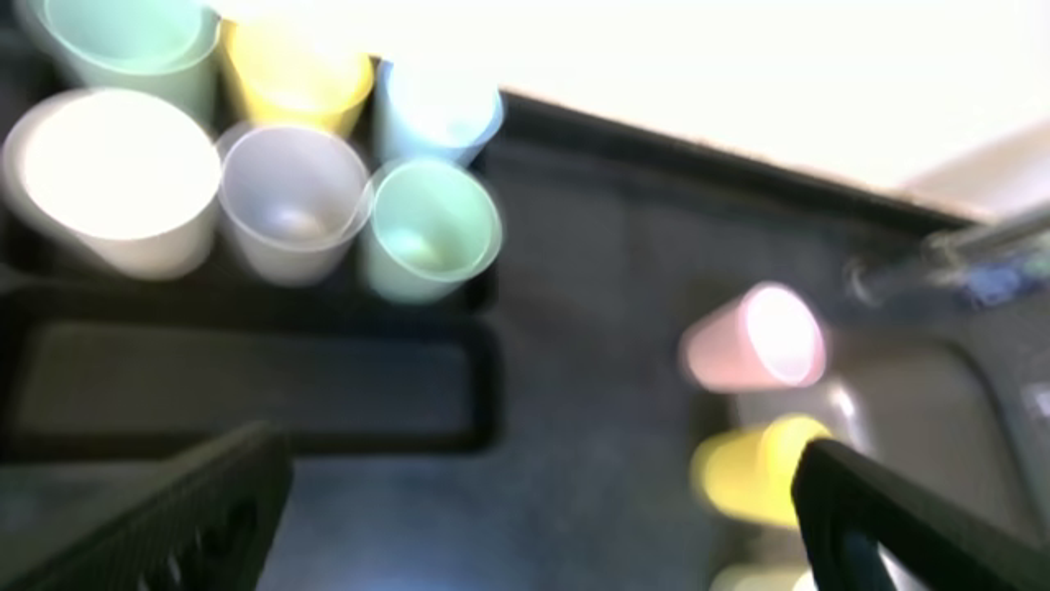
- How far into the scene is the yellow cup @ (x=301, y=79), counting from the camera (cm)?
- 30.6 cm
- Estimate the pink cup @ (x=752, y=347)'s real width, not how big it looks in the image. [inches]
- 2.9 in
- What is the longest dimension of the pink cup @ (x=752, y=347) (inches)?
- 4.3 in
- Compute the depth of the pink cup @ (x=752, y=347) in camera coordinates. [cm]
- 38.2 cm
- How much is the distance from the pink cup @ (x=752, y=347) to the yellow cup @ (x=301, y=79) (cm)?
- 34.5 cm
